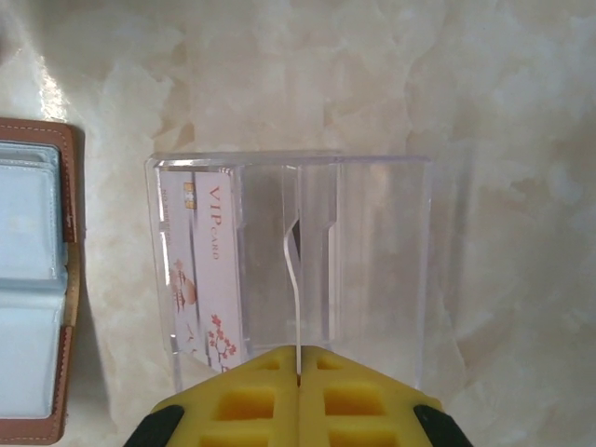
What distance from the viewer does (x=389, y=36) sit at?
0.176 metres

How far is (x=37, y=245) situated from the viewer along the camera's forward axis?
17.3 centimetres

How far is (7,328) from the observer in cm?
17.7

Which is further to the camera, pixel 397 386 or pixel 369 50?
pixel 369 50

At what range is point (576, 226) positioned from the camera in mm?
204

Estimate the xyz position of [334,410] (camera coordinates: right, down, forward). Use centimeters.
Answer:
(0.7, 3.6, 7.2)

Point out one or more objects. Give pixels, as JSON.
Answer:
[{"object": "clear tray", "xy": [381, 260]}]

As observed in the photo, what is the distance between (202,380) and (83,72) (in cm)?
17.0

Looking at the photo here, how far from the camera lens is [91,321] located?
0.638 ft

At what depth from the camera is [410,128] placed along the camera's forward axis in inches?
7.32

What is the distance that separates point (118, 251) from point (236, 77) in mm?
106

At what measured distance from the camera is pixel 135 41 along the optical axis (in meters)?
0.169

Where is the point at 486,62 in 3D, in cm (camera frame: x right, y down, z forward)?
(9.5, -8.3, 18.2)

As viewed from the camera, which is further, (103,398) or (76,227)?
(103,398)

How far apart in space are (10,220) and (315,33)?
16.9 cm

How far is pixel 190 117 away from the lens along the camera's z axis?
0.177m

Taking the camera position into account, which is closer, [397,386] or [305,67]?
[397,386]

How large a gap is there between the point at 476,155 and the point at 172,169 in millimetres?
155
